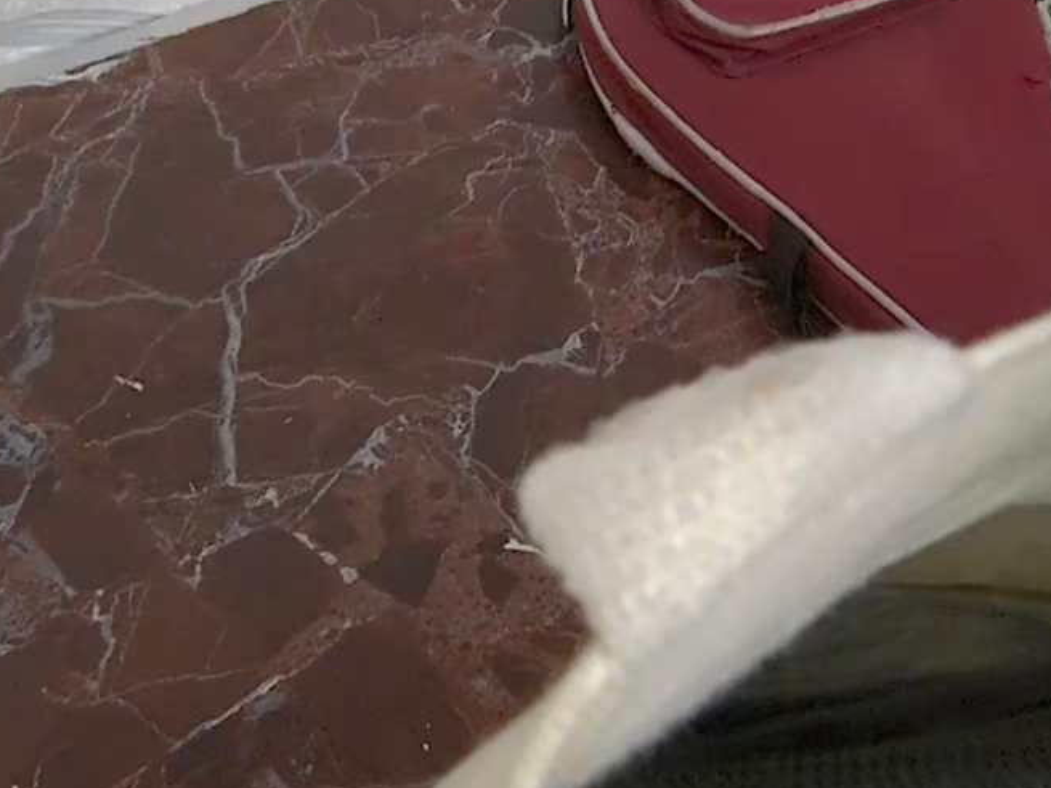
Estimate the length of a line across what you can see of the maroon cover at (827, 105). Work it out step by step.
True size: about 18.2 cm
Edges: (650, 162), (1049, 34)
Size in pixels = sqrt((1049 - 650)^2 + (162 - 34)^2) = 419 px
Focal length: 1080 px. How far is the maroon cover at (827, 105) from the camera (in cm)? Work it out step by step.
Distance from the camera = focal length * true size / size in pixels = 1080 * 18.2 / 419 = 46.9 cm
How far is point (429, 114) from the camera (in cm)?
48.9
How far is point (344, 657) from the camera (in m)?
0.373
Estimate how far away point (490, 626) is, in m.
0.380
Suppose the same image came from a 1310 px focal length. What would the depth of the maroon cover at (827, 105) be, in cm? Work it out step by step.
Distance from the camera = focal length * true size / size in pixels = 1310 * 18.2 / 419 = 56.9 cm
